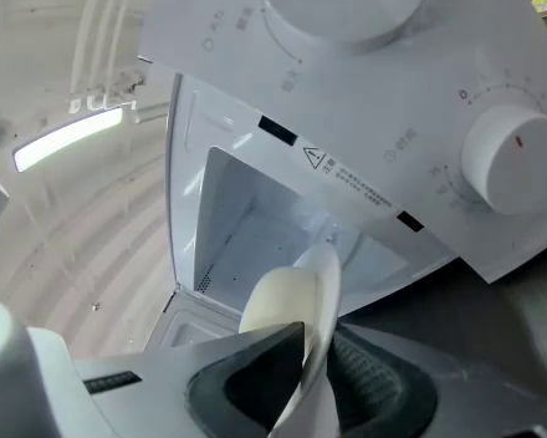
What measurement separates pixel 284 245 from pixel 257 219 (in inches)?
3.65

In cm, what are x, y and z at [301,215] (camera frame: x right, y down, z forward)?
(7.3, -0.9, 49.3)

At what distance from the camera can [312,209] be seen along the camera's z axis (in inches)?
18.57

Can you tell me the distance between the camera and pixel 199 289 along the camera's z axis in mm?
325

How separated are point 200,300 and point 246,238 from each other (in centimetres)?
16.9

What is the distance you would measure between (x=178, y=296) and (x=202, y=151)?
0.927ft

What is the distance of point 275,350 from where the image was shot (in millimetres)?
76

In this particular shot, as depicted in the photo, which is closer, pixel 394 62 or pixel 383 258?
pixel 394 62

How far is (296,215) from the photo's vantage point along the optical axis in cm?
49.7

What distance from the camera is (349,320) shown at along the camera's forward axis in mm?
224

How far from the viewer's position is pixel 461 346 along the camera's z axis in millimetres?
79

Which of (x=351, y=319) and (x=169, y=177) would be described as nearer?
(x=169, y=177)

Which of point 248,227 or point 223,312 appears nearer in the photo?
point 223,312

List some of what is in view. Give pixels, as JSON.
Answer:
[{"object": "plate", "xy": [310, 301]}]

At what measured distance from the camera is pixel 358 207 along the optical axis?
4.49 inches

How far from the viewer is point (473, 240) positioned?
7.1 cm

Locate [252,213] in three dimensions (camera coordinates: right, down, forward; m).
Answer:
(-0.052, -0.014, 0.484)
